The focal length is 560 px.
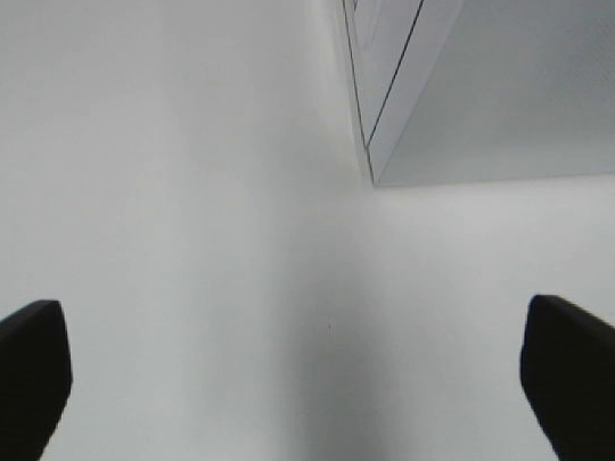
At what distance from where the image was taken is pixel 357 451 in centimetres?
33.2

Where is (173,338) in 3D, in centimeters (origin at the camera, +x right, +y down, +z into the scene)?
(-8.1, 6.5, 34.6)

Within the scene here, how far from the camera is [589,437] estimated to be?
0.337 feet

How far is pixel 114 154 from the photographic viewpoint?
15.06 inches

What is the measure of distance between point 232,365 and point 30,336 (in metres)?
0.246

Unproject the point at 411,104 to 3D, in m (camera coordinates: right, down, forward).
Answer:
(0.047, -0.057, 0.252)

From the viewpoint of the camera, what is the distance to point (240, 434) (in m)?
0.331

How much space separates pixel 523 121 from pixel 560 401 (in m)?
0.191

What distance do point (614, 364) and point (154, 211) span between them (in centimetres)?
31.7

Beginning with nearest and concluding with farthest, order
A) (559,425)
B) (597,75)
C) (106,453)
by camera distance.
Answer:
(559,425)
(597,75)
(106,453)

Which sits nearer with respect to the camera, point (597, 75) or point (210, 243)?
point (597, 75)

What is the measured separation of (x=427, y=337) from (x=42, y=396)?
0.898ft

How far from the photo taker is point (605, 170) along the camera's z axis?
36.7 centimetres

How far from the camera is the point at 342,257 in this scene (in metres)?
0.365

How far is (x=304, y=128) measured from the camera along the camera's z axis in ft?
1.284

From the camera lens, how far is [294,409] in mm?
337

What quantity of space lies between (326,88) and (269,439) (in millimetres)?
235

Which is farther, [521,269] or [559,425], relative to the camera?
[521,269]

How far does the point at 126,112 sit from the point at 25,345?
318 mm

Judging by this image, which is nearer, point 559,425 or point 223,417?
point 559,425

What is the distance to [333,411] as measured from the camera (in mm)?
337

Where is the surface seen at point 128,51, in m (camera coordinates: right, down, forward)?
(-0.132, -0.132, 0.407)

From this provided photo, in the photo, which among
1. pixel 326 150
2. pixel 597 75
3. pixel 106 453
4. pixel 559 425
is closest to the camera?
pixel 559 425
